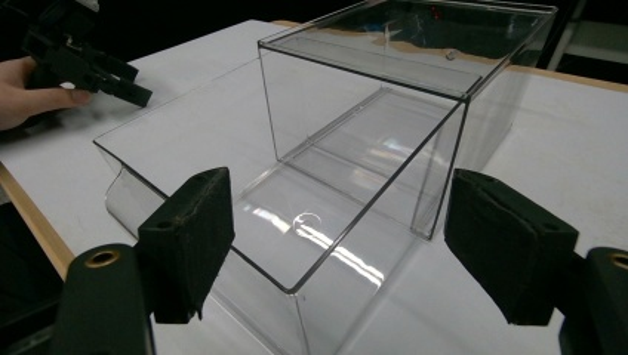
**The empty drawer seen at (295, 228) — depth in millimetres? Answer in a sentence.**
I'd estimate 247 millimeters.

